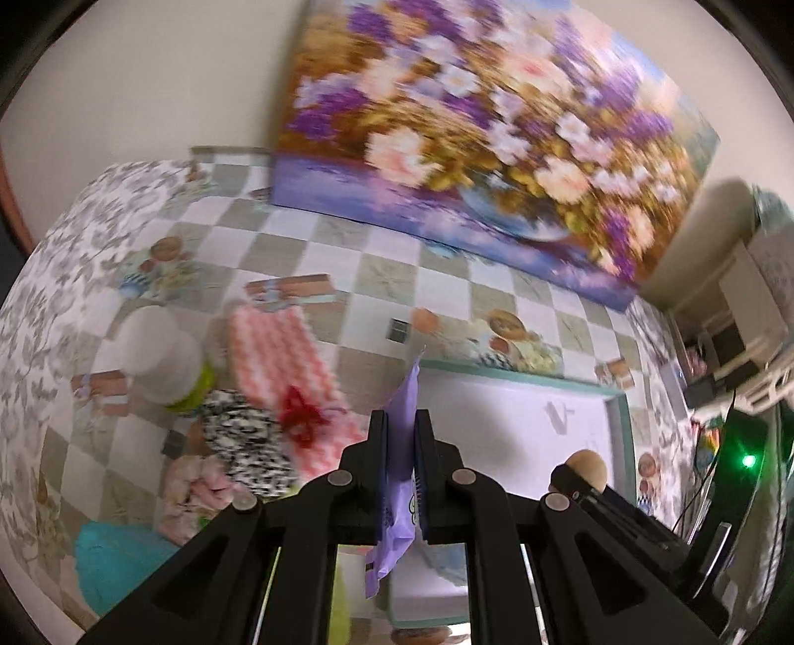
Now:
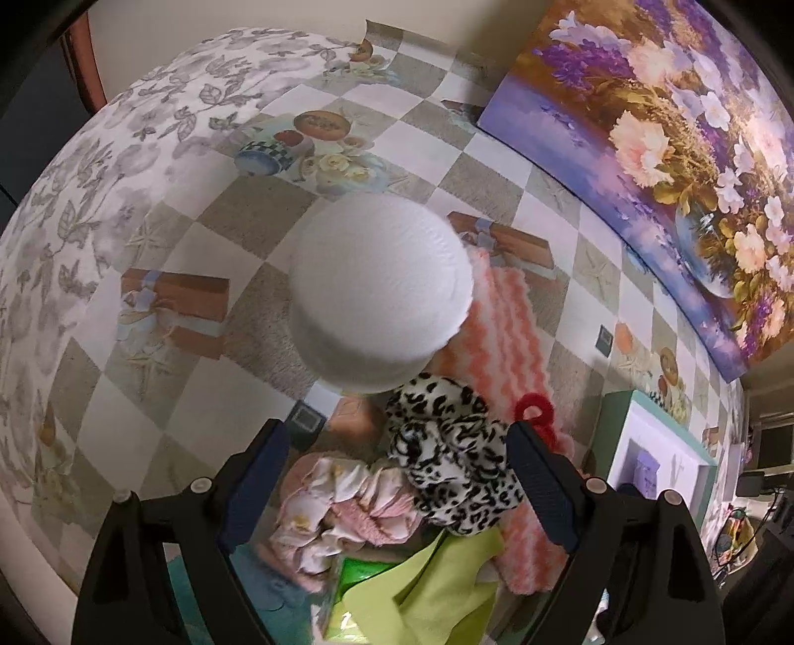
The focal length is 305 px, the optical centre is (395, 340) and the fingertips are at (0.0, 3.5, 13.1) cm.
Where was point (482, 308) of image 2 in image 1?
[243, 343]
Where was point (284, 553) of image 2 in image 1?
[171, 523]
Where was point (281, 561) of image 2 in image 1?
[171, 531]
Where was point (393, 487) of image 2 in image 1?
[216, 467]
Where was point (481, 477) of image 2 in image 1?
[253, 446]
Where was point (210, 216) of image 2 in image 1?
[111, 333]
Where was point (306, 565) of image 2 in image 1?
[185, 531]
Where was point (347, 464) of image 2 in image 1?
[192, 458]
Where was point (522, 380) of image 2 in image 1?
[305, 382]
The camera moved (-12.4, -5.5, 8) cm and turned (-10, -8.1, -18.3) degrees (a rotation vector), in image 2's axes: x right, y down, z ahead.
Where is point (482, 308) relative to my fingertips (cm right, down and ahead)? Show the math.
Same point in image 1: (243, 343)
Lens distortion: too large to triangulate
Estimated depth ≈ 15.4 cm
Right of the camera = (x − centre x) × depth / focal length = (482 − 395) × 15.4 / 305 = 4.4 cm
Down from the camera = (y − centre y) × depth / focal length = (308 − 340) × 15.4 / 305 = -1.6 cm
Offset = (right, down, depth) − fingertips = (4.4, -1.6, 15.4) − (0.0, 3.5, 13.1) = (4.4, -5.1, 2.3) cm
Between the fingers? no
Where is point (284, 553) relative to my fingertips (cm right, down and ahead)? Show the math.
Same point in image 1: (171, 523)
Lens distortion: noticeable, but triangulation still works here
Without the rotation = (171, 523) rotated by (10, 8.1, 18.3) degrees = (212, 386)
Parallax in y = 386 − 553 = -167 px
Pixels from centre = 386 − 340 = 46 px
Depth = (focal length × move down − pixels from centre × move ahead) / parallax = (305 × (-5.5) − 46 × 8) / (-167) = (-1677.5 − 368) / (-167) = -2045.5 / (-167) = 12.2 cm
Right of the camera ≈ -5.8 cm
Down from the camera ≈ 11.0 cm
Offset = (right, down, depth) − fingertips = (-5.8, 11.0, 12.2) − (0.0, 3.5, 13.1) = (-5.8, 7.5, -0.9) cm
Between the fingers? no
